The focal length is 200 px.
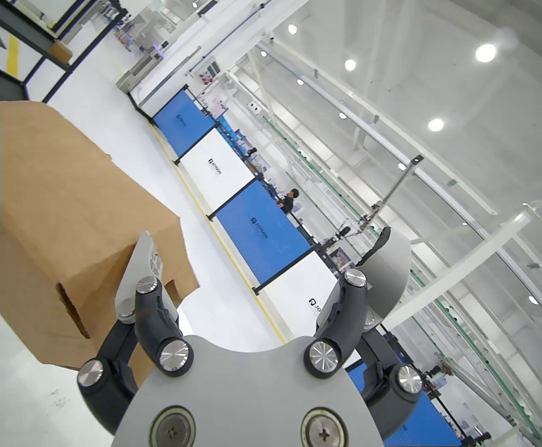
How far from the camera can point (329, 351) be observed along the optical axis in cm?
6.2

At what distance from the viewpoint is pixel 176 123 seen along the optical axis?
349.9cm

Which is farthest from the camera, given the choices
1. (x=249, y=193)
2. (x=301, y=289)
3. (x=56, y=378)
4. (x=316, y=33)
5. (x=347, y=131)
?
(x=347, y=131)

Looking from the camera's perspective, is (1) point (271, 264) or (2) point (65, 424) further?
(1) point (271, 264)

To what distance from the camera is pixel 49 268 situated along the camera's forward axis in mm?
89

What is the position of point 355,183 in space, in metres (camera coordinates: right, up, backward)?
(2.311, 0.779, -4.760)

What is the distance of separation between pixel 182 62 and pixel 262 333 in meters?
4.005

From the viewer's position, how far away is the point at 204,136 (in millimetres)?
3348

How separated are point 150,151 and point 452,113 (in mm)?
4760

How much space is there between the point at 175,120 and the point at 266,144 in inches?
87.14

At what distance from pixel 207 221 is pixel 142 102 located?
2.267 m

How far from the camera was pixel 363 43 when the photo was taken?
11.756 ft

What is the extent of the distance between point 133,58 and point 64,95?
2652 mm

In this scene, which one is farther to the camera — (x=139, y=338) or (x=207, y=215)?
(x=207, y=215)

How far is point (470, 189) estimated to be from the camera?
2.510 m

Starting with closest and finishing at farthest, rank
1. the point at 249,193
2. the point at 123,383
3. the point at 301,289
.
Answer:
the point at 123,383, the point at 301,289, the point at 249,193

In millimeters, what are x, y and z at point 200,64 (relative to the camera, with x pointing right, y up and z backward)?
(-921, 2508, -3340)

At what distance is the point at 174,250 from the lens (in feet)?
0.501

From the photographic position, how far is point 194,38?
3.123 meters

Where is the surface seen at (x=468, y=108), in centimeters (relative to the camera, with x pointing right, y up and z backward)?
(329.3, 167.6, -286.0)

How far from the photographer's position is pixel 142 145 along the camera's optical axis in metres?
2.809

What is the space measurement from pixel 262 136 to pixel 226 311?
4.256m
